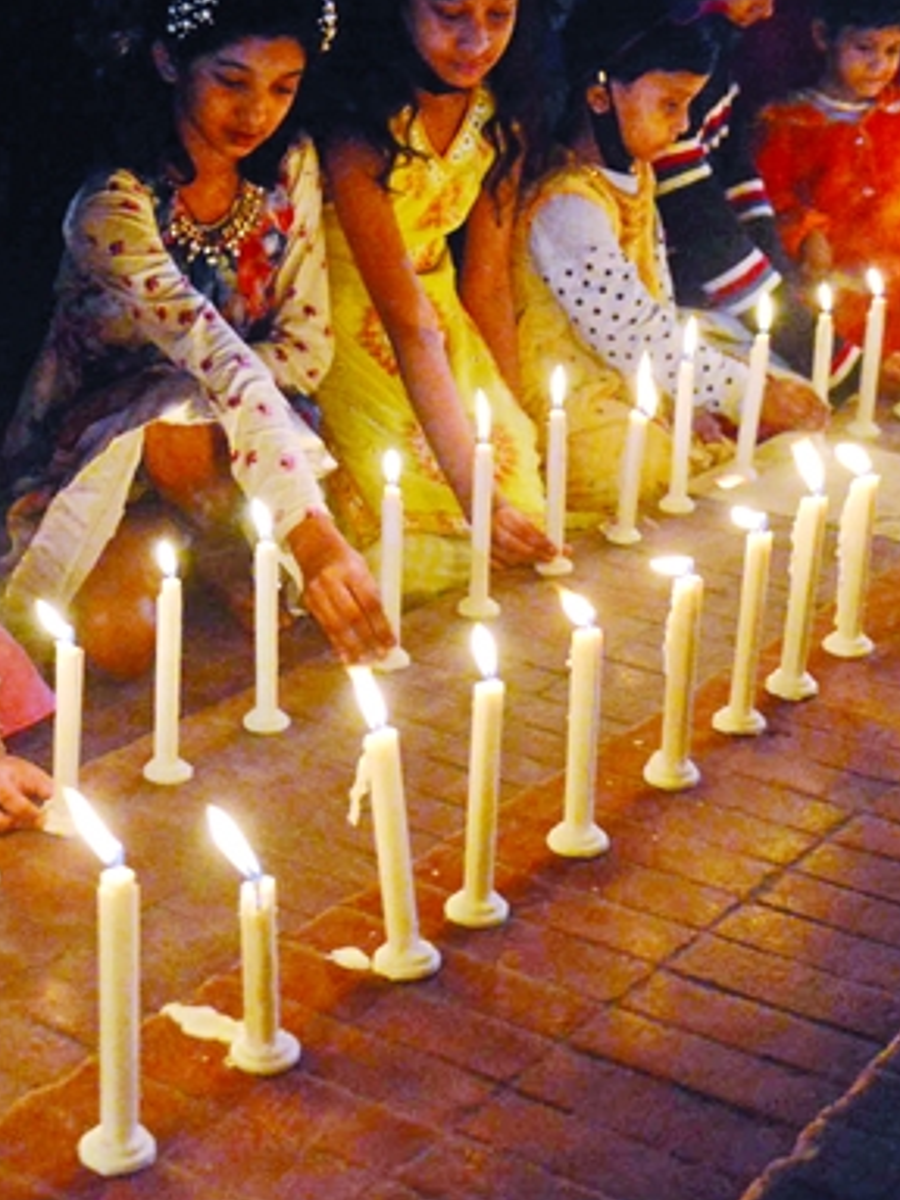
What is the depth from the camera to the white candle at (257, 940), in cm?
258.4
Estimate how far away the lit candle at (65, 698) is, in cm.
331.1
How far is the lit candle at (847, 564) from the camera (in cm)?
383.2
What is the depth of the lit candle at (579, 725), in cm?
312.2
